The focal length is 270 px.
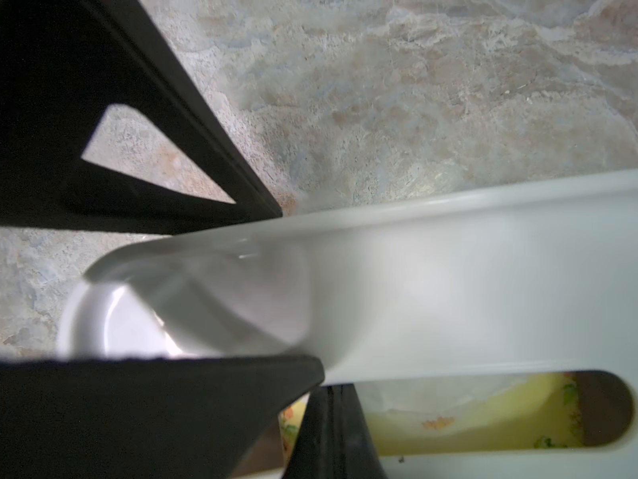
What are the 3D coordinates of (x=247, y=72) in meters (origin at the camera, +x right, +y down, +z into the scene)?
(-0.039, -0.086, 0.149)

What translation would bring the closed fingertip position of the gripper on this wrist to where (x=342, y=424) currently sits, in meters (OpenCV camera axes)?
(0.002, -0.004, -0.024)

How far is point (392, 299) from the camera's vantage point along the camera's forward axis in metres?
0.088

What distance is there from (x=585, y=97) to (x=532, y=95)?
2.8cm

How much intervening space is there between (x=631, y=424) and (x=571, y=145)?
0.399ft

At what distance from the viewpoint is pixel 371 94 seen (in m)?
0.145

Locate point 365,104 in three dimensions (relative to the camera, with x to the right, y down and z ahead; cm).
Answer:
(2.6, -6.9, 14.5)

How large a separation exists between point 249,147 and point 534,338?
0.148 m

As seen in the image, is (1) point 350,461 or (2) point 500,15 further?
(2) point 500,15

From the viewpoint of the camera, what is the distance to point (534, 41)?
0.137m

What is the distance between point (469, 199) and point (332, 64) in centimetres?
11.0

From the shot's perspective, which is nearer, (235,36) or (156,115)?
(156,115)

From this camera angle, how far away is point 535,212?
0.075 m

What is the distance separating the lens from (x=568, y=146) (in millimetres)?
139

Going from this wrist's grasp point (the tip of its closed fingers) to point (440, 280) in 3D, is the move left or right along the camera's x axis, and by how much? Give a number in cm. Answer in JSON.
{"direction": "right", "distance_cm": 3.4}

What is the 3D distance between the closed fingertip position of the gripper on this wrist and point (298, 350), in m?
0.017

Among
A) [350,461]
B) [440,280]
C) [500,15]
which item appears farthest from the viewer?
[500,15]

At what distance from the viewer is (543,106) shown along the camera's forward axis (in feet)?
0.455

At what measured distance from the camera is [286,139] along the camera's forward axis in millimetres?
150

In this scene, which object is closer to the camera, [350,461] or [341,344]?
[350,461]

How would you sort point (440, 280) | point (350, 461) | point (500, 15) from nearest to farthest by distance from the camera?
point (350, 461) → point (440, 280) → point (500, 15)

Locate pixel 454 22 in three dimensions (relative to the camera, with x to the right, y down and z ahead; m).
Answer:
(0.073, -0.108, 0.139)

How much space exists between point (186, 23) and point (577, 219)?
19.6 cm

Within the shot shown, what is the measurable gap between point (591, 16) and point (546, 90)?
41mm

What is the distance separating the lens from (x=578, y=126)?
0.453 ft

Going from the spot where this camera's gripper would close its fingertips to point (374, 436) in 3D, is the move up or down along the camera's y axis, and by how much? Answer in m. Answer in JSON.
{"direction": "down", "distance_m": 0.037}

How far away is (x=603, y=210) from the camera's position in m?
0.073
